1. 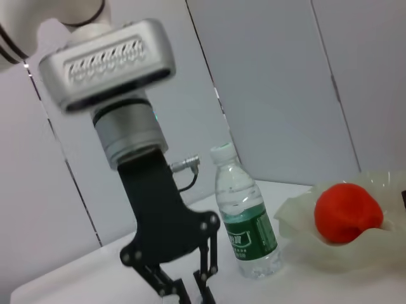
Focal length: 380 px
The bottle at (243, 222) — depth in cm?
48.4 centimetres

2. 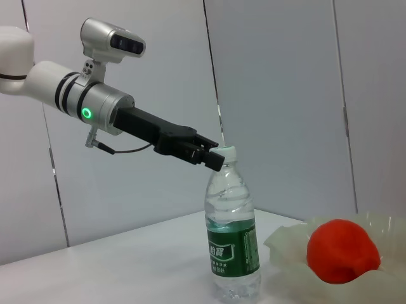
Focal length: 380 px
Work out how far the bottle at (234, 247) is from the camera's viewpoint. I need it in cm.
44.2 centimetres

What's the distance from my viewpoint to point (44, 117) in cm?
79.4 centimetres

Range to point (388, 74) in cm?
53.6 centimetres

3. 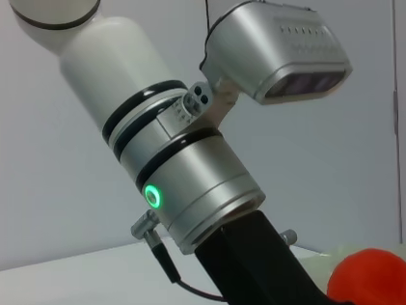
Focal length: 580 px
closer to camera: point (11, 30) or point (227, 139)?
point (11, 30)

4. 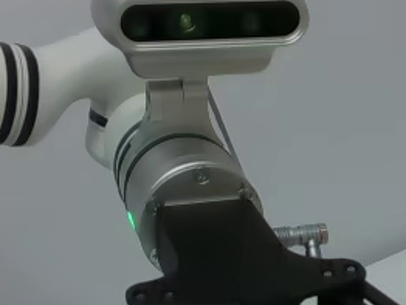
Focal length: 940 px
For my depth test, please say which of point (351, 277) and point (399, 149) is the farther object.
point (399, 149)

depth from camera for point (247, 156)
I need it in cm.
84.4 centimetres

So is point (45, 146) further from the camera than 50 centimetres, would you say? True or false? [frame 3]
true

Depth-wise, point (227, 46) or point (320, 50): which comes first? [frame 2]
point (320, 50)

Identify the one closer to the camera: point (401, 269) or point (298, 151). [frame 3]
point (401, 269)

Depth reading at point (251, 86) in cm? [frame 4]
83.6 centimetres

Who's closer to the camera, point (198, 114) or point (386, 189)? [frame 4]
point (198, 114)

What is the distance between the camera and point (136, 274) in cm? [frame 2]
60.7 centimetres

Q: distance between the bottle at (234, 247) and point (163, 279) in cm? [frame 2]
17.9 centimetres

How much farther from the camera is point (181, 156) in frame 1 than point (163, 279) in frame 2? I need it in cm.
38.8 centimetres

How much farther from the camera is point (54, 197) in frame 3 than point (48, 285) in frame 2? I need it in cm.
26.5 centimetres

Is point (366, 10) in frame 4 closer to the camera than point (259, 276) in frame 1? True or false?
false

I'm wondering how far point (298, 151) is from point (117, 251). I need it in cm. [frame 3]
31.4 centimetres

